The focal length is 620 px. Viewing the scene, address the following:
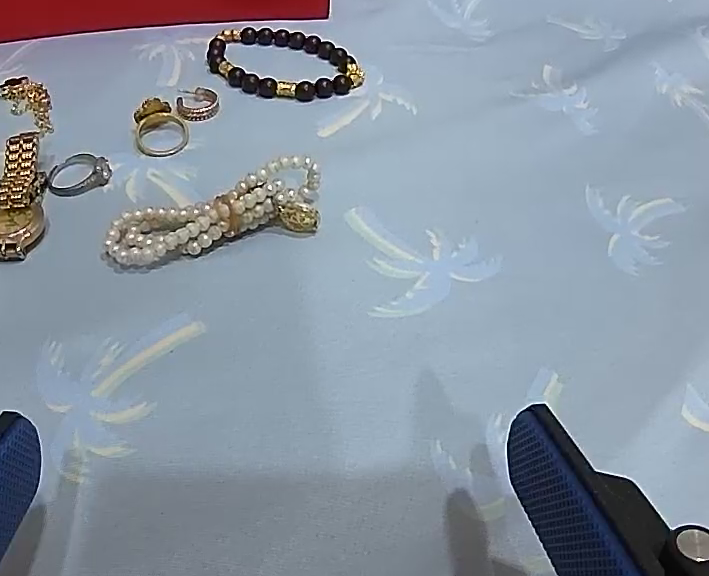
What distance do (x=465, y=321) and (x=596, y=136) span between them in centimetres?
12.5

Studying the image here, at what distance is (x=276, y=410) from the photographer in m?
0.151

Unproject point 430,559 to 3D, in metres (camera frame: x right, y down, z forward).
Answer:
(0.018, 0.060, 0.129)

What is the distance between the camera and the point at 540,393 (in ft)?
0.526

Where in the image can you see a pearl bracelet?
[211, 214]

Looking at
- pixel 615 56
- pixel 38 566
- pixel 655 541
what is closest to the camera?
pixel 655 541

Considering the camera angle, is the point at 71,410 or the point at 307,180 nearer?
the point at 71,410

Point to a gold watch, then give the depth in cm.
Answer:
[12, 198], 17.8 cm

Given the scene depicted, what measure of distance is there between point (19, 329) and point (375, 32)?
22.1 centimetres

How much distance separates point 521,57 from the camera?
29.0 cm

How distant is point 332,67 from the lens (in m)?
0.268

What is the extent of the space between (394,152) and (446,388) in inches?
3.98

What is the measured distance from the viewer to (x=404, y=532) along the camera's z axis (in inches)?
5.22

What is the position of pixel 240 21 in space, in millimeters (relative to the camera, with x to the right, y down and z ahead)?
(-56, -136, 291)

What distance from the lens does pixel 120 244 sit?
180mm

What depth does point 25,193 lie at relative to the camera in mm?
180

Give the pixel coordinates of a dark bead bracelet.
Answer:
[286, 65]

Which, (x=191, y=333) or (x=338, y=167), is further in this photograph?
(x=338, y=167)

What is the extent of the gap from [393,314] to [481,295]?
2.8 cm

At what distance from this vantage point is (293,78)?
25.8 cm
